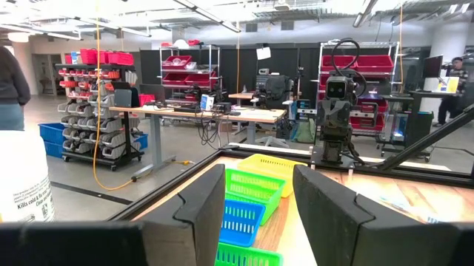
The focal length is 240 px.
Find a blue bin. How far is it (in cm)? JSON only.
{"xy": [52, 129], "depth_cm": 313.8}
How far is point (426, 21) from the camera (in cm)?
409.1
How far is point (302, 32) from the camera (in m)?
4.691
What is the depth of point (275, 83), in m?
3.174
